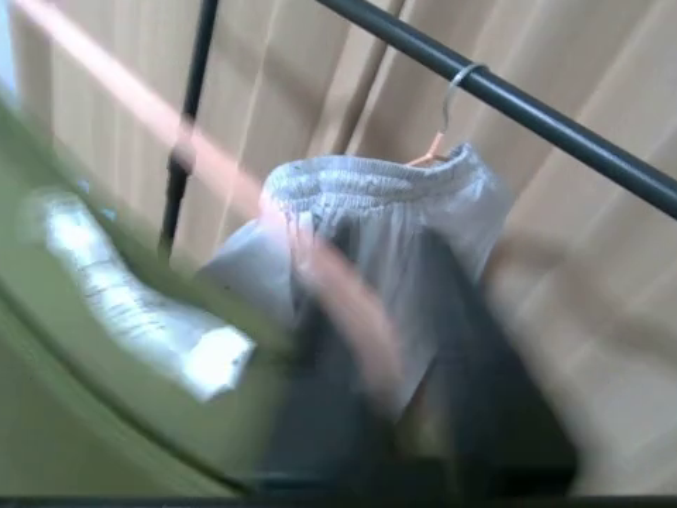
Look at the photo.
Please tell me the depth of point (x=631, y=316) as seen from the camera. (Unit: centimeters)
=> about 51.8 centimeters
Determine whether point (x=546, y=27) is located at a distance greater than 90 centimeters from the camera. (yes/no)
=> no
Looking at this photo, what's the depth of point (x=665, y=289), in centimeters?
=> about 48.4 centimeters
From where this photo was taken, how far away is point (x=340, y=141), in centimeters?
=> about 70.9 centimeters
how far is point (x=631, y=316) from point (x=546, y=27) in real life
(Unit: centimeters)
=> about 33.7 centimeters
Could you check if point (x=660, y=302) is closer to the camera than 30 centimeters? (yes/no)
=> no
